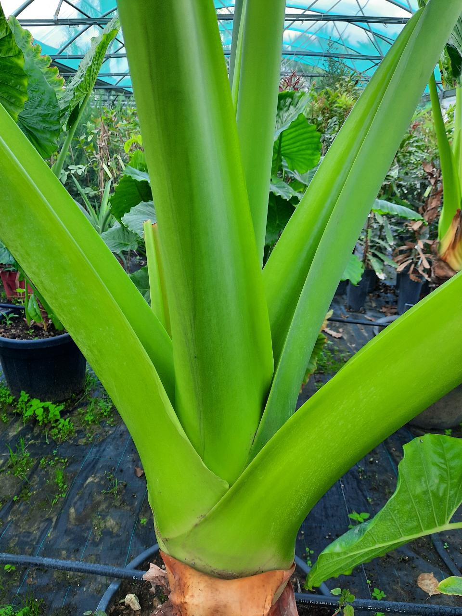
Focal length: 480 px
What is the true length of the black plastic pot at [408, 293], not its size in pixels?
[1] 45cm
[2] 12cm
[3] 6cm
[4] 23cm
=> 4
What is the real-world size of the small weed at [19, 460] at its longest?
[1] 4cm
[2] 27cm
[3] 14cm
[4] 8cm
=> 3
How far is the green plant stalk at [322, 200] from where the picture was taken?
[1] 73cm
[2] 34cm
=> 1
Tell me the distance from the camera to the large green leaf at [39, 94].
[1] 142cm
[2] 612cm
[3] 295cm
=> 1
